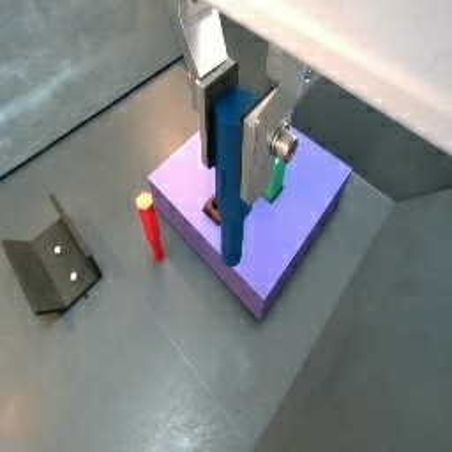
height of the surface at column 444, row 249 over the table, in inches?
3.3 in.
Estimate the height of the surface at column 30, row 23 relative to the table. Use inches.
4.7 in.
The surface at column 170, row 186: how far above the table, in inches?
2.1 in.
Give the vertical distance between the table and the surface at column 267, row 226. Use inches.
2.1 in.
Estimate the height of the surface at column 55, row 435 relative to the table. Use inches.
0.0 in.
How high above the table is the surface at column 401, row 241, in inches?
1.6 in.
